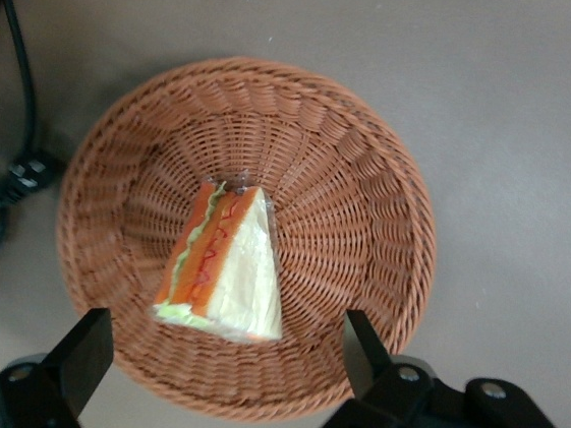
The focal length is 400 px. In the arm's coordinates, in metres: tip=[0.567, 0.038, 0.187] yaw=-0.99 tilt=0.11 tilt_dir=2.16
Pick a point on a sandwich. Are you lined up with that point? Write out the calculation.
Sandwich: at (227, 270)
Going straight down, the gripper lands at: (261, 231)
Error right in the image ~ -0.017 m
Error up in the image ~ -0.014 m
Image right, in the arm's axes = (cos(yaw), sin(yaw)) = (cos(-0.99), sin(-0.99)) = (0.549, -0.836)
Image up, in the arm's axes = (-sin(yaw), cos(yaw)) = (0.836, 0.549)
Move = error right * image right + error up * image up = -0.017 * (0.549, -0.836) + (-0.014) * (0.836, 0.549) = (-0.021, 0.007) m
Target = tip + move = (0.567, 0.038) + (-0.021, 0.007) = (0.546, 0.045) m
Length of the move = sqrt((-0.021)**2 + 0.007**2) = 0.022 m
Lined up (within 0.02 m)? 0.022 >= 0.02, so no
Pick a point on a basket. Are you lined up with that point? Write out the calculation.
Basket: at (359, 173)
Going straight down, the gripper lands at: (261, 231)
Error right in the image ~ 0.077 m
Error up in the image ~ 0.037 m
Image right, in the arm's axes = (cos(yaw), sin(yaw)) = (cos(-0.99), sin(-0.99)) = (0.549, -0.836)
Image up, in the arm's axes = (-sin(yaw), cos(yaw)) = (0.836, 0.549)
Move = error right * image right + error up * image up = 0.077 * (0.549, -0.836) + 0.037 * (0.836, 0.549) = (0.073, -0.044) m
Target = tip + move = (0.567, 0.038) + (0.073, -0.044) = (0.640, -0.006) m
Length of the move = sqrt(0.073**2 + (-0.044)**2) = 0.085 m
Lined up (within 0.02 m)? 0.085 >= 0.02, so no
